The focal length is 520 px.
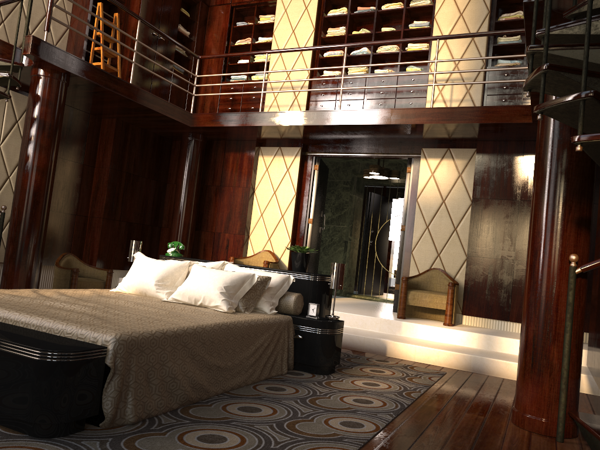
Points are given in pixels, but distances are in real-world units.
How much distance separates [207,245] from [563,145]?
4.84 meters

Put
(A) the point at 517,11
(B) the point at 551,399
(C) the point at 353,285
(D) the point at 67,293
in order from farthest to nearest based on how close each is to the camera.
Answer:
(C) the point at 353,285, (A) the point at 517,11, (D) the point at 67,293, (B) the point at 551,399

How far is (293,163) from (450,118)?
2163mm

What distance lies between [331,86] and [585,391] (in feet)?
14.1

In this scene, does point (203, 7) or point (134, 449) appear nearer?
point (134, 449)

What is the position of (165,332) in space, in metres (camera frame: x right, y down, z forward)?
(-0.60, 0.48, 2.33)

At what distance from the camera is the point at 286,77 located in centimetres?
667

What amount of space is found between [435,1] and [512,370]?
4230 mm

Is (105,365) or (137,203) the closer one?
(105,365)

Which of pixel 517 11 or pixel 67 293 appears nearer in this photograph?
pixel 67 293

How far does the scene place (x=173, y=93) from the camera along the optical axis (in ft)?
22.6

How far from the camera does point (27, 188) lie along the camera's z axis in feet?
15.0

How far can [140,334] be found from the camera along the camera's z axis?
2191mm

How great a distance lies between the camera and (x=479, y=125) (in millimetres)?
4911

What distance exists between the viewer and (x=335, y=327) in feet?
11.5

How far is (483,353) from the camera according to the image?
442 cm

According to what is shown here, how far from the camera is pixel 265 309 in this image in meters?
3.44

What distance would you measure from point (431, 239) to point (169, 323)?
381 cm

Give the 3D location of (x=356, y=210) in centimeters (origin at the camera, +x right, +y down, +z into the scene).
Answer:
(87, -22, 803)

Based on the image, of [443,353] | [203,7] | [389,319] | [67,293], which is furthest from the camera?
[203,7]

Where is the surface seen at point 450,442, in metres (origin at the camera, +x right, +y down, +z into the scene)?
(0.69, 1.00, 2.38)

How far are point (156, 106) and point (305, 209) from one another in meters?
2.13

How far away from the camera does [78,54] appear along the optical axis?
5.78 meters
